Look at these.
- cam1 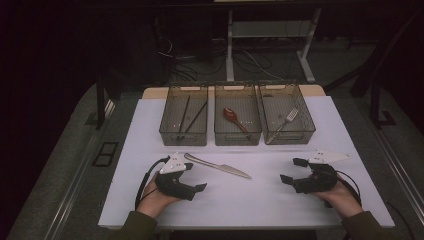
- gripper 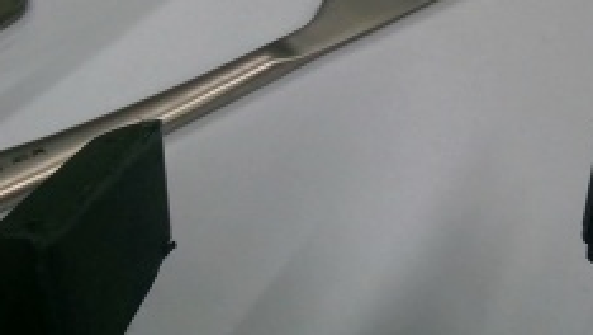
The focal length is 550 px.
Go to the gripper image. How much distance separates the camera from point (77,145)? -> 151mm
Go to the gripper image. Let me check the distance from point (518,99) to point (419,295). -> 75mm
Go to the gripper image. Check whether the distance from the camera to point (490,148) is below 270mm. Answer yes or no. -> yes
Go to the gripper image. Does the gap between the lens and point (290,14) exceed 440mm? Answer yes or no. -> no
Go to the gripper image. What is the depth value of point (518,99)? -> 172mm
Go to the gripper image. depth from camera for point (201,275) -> 139mm
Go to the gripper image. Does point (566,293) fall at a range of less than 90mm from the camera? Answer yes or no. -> no
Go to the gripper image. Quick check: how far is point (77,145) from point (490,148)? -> 117mm
